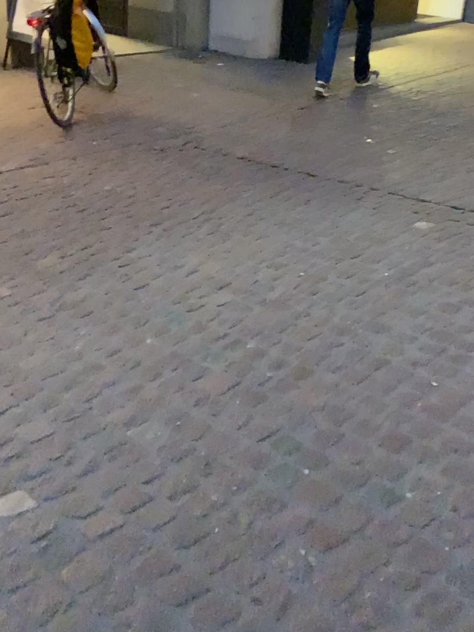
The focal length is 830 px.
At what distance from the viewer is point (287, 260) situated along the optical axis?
347cm

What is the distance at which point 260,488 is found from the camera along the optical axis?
205 cm

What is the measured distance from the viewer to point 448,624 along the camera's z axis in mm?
1640

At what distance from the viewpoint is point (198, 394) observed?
2.48 meters

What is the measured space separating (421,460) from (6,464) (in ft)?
3.51

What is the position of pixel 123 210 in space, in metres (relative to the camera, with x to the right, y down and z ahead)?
(-0.56, -0.52, 4.09)

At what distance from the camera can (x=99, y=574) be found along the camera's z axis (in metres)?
1.78

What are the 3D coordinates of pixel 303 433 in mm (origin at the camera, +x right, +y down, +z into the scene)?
(183, 321, 2276)

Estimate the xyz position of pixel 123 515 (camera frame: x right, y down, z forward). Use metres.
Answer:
(-0.26, 0.46, 1.95)

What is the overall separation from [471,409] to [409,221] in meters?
1.72

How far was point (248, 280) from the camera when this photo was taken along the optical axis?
3.29 metres

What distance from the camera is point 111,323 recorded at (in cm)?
293

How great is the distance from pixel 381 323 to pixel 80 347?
105 centimetres

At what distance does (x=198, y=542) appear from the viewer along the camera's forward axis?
6.11 feet

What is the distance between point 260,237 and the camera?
12.3 feet

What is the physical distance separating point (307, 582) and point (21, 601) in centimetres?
58
